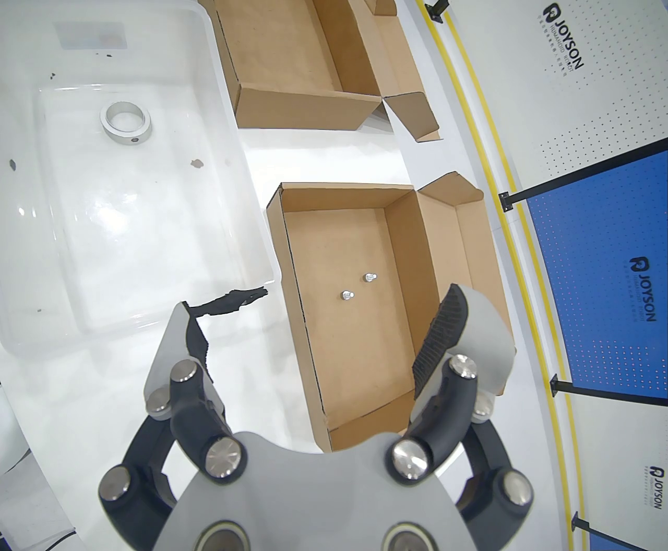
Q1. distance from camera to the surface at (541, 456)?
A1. 177.5 centimetres

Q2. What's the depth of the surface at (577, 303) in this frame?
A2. 163.8 centimetres

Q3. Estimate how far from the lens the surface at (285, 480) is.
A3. 5.3 centimetres

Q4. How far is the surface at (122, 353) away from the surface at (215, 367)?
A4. 9.3 centimetres

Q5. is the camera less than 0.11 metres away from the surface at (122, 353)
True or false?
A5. False

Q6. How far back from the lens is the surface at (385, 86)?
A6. 39.9 centimetres

